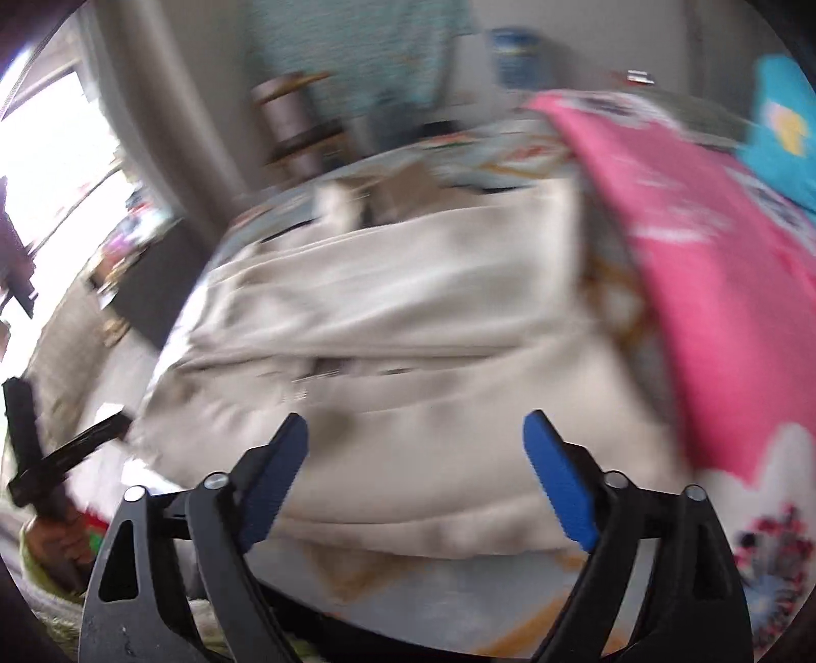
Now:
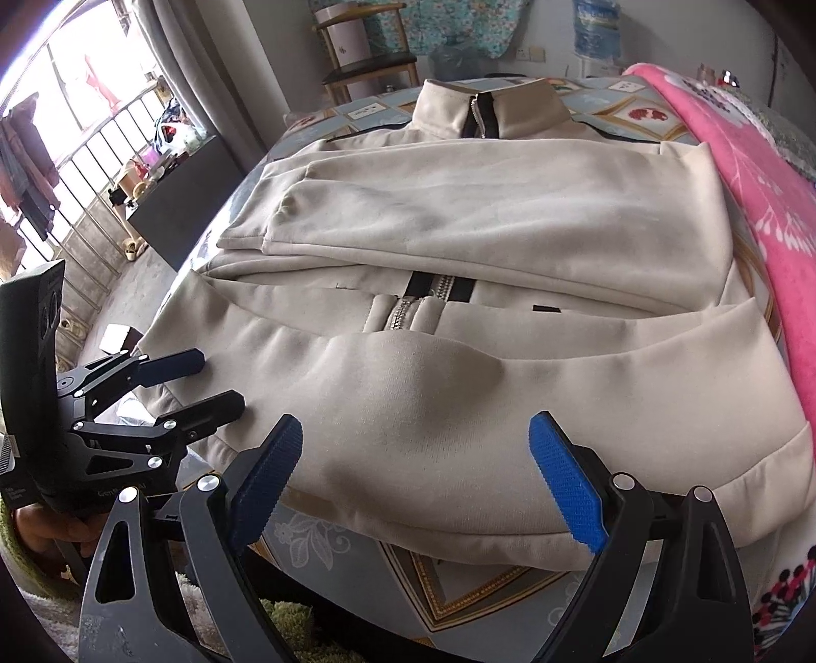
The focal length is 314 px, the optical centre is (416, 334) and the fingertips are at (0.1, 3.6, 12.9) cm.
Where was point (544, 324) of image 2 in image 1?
[393, 383]
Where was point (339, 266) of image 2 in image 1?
[265, 357]
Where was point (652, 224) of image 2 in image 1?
[491, 280]
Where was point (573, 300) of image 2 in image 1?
[421, 360]
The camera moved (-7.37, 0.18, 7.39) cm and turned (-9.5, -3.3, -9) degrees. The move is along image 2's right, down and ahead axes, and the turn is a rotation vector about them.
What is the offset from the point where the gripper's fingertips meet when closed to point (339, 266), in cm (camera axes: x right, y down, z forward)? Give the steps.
In image 1: (265, 357)
Lens distortion: too large to triangulate
Estimated depth: about 21.5 cm
Right of the camera: about -5.4 cm
Down from the camera: about -4.8 cm
Offset = (right, down, depth) - fingertips = (-5.4, -4.8, 21.5) - (0.1, 3.6, 12.9) = (-5.5, -8.4, 8.6) cm
Between the fingers? no
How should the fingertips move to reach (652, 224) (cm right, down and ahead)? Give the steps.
In image 1: (491, 280)
Lens distortion: too large to triangulate
Estimated depth: about 15.4 cm
Right of the camera: about 15.6 cm
Down from the camera: about -7.3 cm
Offset = (right, down, depth) - fingertips = (15.6, -7.3, 15.4) - (0.1, 3.6, 12.9) = (15.5, -10.9, 2.5) cm
Between the fingers? no
